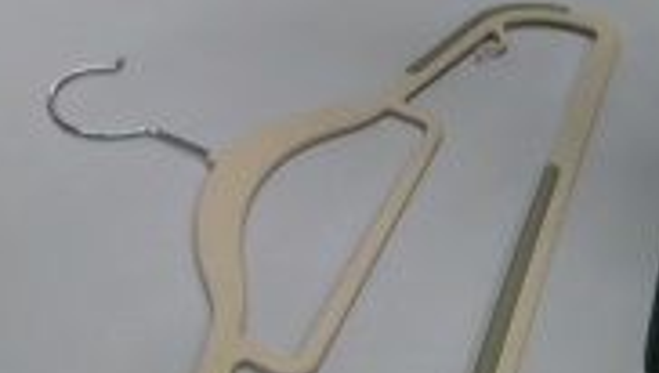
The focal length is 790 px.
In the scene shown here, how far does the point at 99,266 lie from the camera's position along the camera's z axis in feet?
0.856

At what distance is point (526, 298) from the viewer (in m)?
0.288

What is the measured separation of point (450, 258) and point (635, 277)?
0.228 ft

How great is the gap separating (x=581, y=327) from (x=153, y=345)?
146mm

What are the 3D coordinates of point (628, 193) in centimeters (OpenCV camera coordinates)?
(12.1, 0.3, 34.2)

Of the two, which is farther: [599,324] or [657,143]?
[657,143]

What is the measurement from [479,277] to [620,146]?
115 millimetres

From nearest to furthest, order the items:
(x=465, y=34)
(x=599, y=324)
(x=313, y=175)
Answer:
1. (x=599, y=324)
2. (x=313, y=175)
3. (x=465, y=34)

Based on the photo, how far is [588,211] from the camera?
0.329m

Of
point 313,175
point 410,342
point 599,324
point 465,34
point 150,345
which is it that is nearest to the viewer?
point 150,345

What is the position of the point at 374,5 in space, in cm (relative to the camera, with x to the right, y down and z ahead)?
(2.2, -9.5, 42.0)

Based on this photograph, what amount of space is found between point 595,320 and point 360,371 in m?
0.090

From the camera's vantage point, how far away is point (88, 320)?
9.61 inches

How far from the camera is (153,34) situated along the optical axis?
365mm

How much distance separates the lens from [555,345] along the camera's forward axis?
27.6 centimetres

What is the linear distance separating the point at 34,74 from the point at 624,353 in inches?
9.98

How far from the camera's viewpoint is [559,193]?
33.3cm

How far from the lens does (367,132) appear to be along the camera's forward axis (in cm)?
34.1

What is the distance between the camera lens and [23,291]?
24.7 cm

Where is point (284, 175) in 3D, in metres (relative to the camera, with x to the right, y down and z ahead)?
(-0.019, -0.004, 0.312)

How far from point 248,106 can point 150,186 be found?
0.066 metres

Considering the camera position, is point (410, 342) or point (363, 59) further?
point (363, 59)

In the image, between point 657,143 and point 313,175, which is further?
point 657,143
